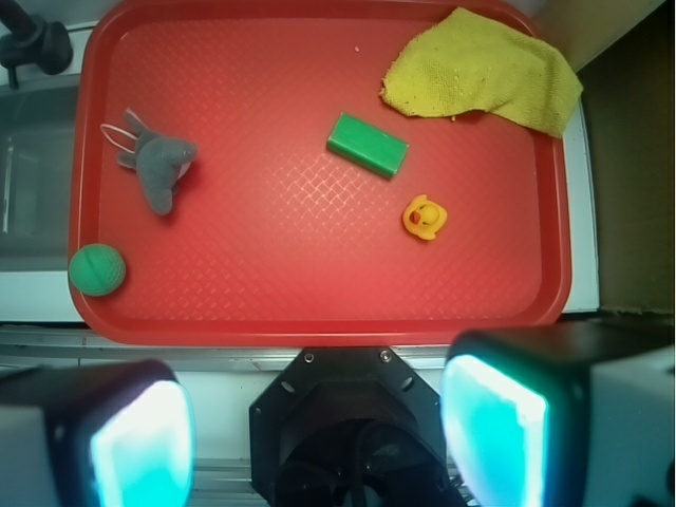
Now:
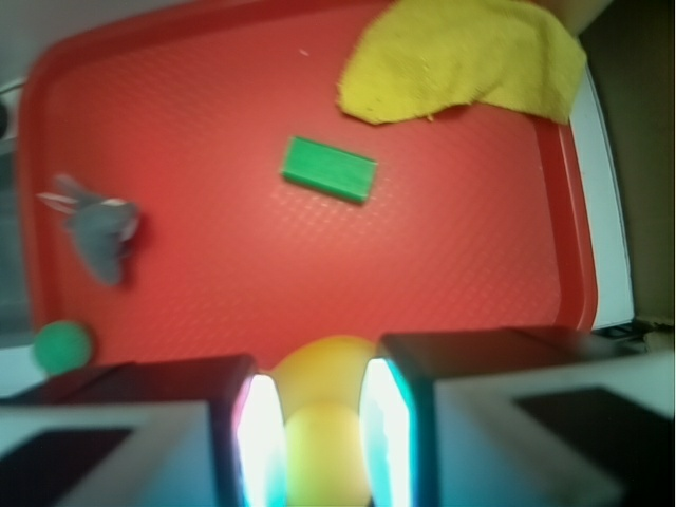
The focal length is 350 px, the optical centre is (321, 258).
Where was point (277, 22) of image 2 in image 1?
[336, 20]
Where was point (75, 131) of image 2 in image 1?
[140, 77]
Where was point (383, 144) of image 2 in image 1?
[413, 133]
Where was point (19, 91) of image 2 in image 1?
[87, 32]
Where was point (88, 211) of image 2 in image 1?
[158, 141]
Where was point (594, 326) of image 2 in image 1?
[565, 309]
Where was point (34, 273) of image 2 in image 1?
[78, 196]
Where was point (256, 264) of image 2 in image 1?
[292, 217]
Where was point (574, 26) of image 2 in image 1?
[573, 65]
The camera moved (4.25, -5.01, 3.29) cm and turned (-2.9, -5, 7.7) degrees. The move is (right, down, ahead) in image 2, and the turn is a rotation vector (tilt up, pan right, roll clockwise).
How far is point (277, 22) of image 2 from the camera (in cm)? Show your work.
Same point in image 1: (336, 20)
Lens distortion: too large to triangulate
Estimated depth ~ 25.0 cm
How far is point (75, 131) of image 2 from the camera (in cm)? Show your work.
Same point in image 1: (140, 77)
Lens distortion: too large to triangulate
Estimated depth ~ 25.8 cm
